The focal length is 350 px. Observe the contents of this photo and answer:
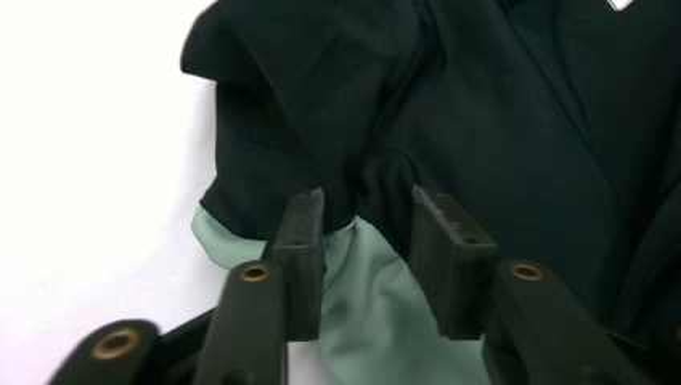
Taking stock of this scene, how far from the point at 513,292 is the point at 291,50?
4.18 inches

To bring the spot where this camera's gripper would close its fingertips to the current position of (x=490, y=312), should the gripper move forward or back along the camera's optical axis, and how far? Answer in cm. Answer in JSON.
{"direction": "back", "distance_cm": 4.2}

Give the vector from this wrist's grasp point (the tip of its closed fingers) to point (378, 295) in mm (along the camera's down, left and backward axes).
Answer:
(27, -3, -4)

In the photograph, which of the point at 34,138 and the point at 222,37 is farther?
the point at 34,138

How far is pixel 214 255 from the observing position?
4.81 inches

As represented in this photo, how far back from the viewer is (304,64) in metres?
0.130

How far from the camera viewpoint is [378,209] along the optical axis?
0.131 m

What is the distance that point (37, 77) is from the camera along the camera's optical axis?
0.164 metres

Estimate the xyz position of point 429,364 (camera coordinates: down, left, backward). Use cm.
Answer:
(5.6, -2.9, -11.2)

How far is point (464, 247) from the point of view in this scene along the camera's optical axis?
7.3cm

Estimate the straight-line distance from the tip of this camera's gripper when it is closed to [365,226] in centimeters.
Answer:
1.4

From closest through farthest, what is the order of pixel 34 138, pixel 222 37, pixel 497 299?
pixel 497 299, pixel 222 37, pixel 34 138

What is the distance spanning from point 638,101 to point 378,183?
14.5 centimetres

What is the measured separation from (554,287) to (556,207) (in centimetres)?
9.3

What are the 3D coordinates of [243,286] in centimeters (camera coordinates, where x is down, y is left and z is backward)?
(1.7, 1.8, -6.5)

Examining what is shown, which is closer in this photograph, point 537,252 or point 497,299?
point 497,299

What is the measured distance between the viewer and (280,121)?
0.140m

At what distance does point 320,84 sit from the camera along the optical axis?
0.135 metres

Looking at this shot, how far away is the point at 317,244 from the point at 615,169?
0.161 meters

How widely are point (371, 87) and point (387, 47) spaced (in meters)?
0.021

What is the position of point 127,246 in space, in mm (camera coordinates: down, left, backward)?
(21, 85, -139)

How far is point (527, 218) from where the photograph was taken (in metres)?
0.139

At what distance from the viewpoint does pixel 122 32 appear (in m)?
0.177

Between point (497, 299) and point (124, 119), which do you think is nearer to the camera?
point (497, 299)

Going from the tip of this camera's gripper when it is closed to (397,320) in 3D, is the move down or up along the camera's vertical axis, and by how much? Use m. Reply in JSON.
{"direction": "down", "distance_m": 0.034}

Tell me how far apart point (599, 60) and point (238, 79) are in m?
0.183

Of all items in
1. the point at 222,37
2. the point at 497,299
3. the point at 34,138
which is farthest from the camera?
the point at 34,138
